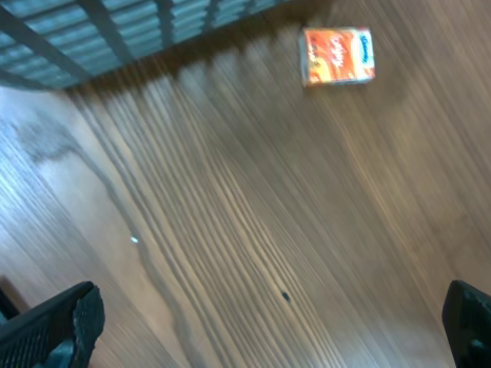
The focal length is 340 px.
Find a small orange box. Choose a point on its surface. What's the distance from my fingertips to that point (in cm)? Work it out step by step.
Where the fingertips would meet: pixel (269, 300), depth ~ 9.5 cm
Small orange box: pixel (337, 47), depth ~ 34.4 cm
Forward = object depth - fingertip depth = 34.4 - 9.5 = 24.9 cm
Right of the fingertips ~ 6.6 cm
Down from the fingertips ~ -16.6 cm
Distance = sqrt(forward**2 + right**2 + down**2) = sqrt(24.9**2 + 6.6**2 + (-16.6)**2) = 30.6 cm
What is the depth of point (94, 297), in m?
0.09
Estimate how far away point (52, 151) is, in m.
0.31
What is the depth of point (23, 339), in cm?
6.8
